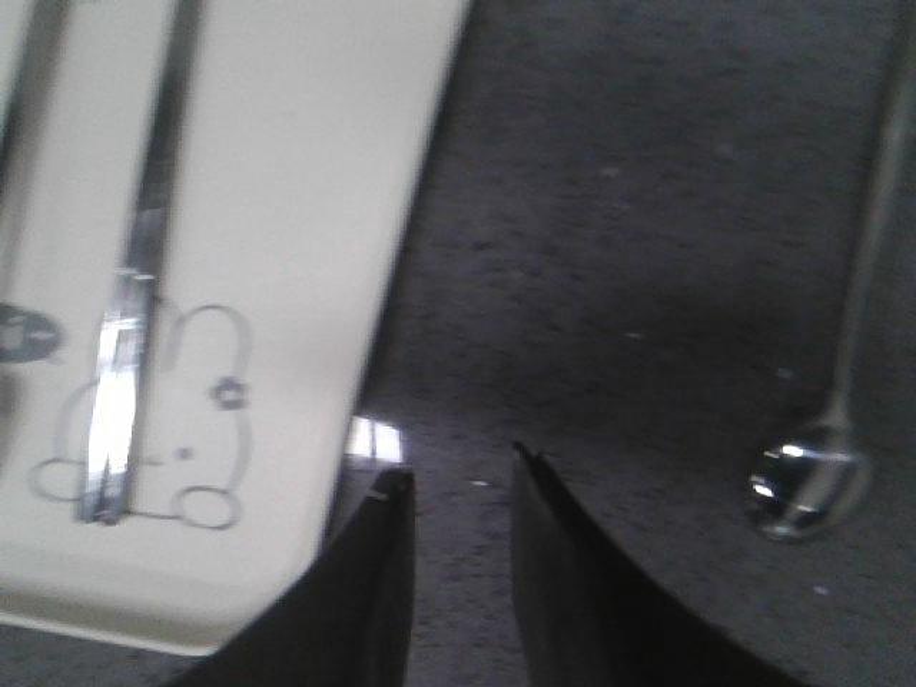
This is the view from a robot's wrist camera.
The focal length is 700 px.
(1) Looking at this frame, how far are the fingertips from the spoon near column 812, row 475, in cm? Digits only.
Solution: 17.0
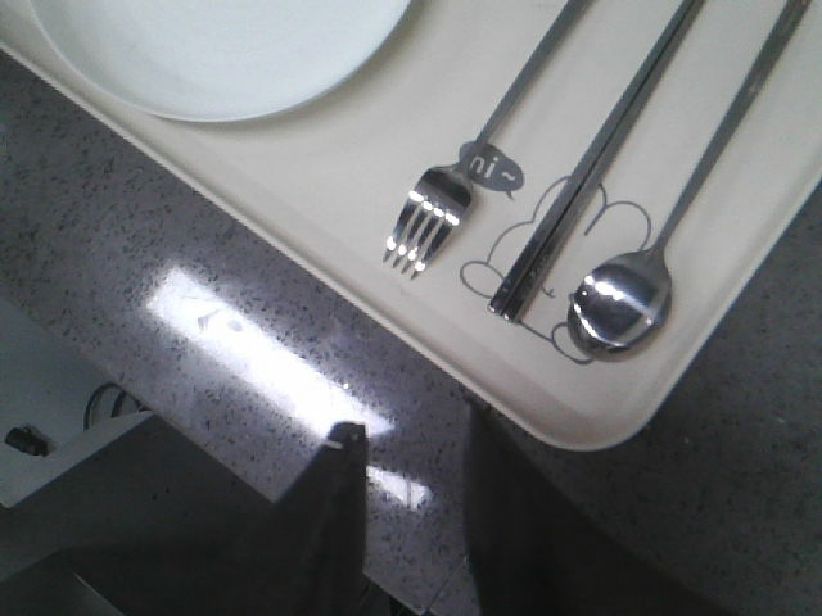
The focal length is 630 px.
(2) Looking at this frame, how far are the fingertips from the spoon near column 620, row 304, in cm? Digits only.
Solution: 17.3
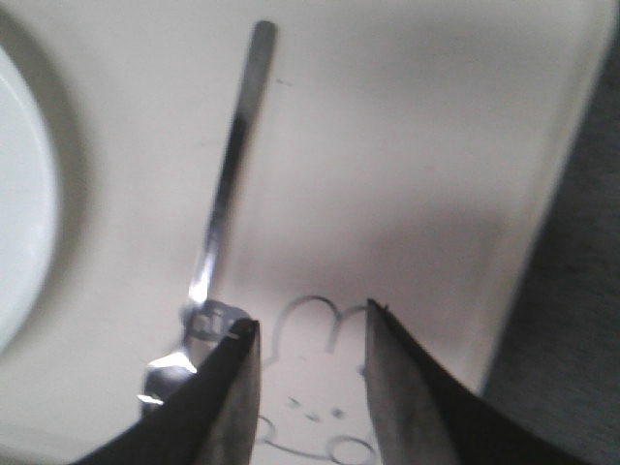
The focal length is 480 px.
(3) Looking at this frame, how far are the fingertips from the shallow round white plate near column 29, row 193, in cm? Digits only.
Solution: 14.7
